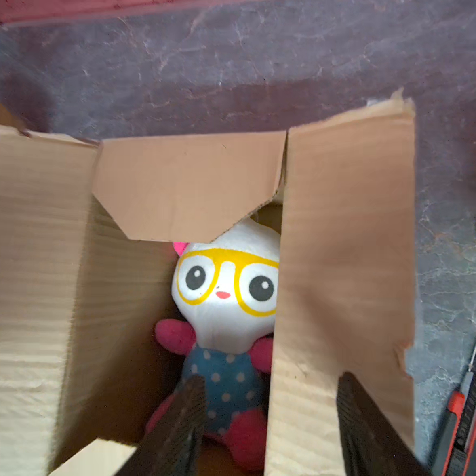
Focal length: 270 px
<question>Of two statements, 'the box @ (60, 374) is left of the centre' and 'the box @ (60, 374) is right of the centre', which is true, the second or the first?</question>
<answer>the first</answer>
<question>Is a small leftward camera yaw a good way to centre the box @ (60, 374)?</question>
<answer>yes</answer>
